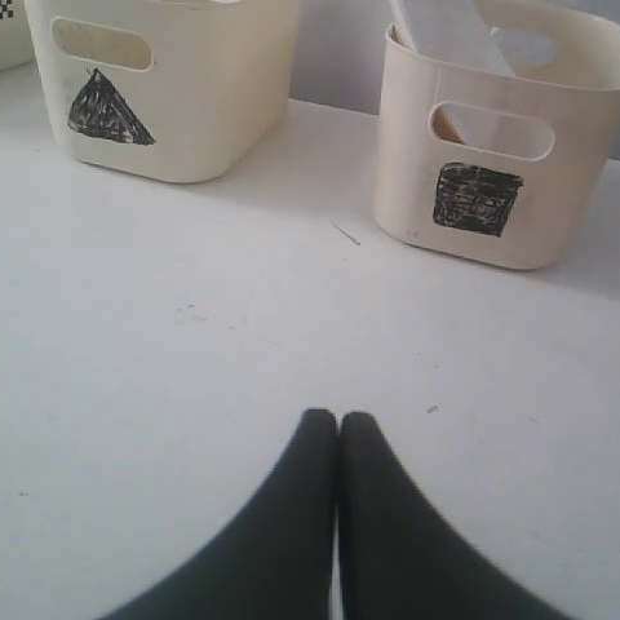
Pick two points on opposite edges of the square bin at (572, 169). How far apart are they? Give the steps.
Physical size ≈ 15.0 cm
Edge pixels: (381, 99), (607, 156)
Size in the image = √((607 - 381)² + (156 - 99)²) = 233 px
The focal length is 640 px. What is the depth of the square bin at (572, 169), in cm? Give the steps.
Distance = focal length × physical size / size in the image = 640 × 15.0 / 233 = 41.2 cm
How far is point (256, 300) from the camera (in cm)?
41.5
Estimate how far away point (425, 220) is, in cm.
46.6
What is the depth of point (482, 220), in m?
0.450
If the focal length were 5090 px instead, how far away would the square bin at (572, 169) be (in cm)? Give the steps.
Distance = focal length × physical size / size in the image = 5090 × 15.0 / 233 = 327.7 cm
